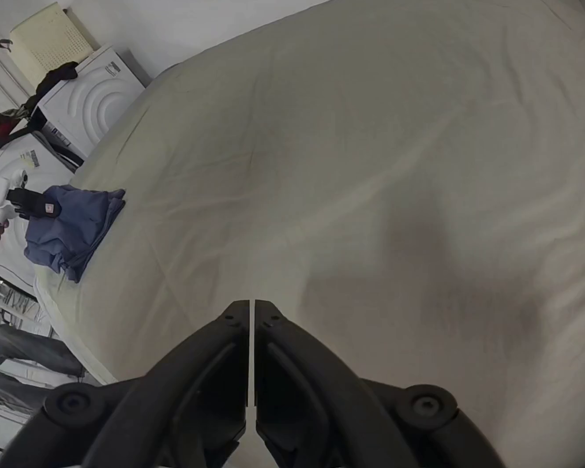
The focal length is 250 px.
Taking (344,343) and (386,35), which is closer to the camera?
(344,343)

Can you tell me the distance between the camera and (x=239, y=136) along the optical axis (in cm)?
31.6

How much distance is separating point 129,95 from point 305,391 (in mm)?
1443

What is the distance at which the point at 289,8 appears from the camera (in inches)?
28.62

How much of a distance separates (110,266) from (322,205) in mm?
296

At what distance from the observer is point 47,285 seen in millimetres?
356

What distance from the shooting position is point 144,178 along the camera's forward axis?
377 millimetres

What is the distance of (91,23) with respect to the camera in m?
0.736

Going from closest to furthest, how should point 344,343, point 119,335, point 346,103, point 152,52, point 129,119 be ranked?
point 344,343
point 119,335
point 346,103
point 129,119
point 152,52

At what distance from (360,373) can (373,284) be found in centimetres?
5.8

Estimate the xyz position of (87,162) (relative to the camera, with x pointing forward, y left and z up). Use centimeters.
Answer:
(66.7, 73.3, 23.5)

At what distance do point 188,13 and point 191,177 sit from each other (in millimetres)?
1072

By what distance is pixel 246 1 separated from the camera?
710 mm

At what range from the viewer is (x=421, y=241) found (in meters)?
0.165

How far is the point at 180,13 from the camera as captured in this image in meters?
0.755

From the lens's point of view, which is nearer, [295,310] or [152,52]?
[295,310]

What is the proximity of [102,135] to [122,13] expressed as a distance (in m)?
0.700

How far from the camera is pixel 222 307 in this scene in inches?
7.78

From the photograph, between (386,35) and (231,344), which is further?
(386,35)

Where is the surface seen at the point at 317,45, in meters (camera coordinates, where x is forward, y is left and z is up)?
(0.388, -0.062, 0.355)

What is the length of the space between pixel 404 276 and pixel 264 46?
0.628m

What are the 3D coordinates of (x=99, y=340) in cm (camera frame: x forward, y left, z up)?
(22.6, 22.2, -14.1)

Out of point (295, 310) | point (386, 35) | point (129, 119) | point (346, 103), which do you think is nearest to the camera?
point (295, 310)
